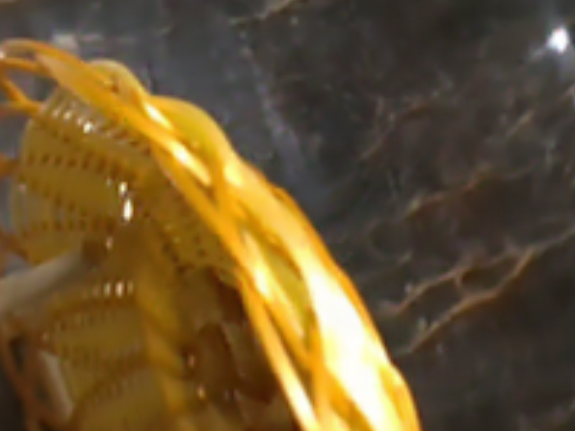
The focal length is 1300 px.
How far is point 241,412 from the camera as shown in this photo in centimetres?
36.1

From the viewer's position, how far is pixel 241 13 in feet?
1.752

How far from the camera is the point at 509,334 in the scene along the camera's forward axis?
570 millimetres

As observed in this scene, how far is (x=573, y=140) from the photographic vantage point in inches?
24.69

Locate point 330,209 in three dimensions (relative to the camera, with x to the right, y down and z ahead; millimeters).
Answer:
(17, -2, 532)

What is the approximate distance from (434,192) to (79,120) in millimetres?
266

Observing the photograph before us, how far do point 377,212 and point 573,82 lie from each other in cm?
14.5

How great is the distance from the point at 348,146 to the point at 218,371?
20.6cm

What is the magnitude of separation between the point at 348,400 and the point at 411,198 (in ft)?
1.046

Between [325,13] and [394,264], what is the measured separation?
109mm

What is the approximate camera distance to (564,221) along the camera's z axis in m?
0.609

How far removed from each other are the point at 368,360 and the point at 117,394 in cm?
15.3

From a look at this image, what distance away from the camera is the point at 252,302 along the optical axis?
23.5 cm

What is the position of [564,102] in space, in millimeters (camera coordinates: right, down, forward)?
(127, -51, 631)

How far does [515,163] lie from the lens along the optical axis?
1.971ft

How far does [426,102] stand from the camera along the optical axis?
58.0cm

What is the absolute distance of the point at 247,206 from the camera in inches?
10.08

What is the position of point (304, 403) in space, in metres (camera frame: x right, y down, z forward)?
(0.003, 0.033, 0.231)
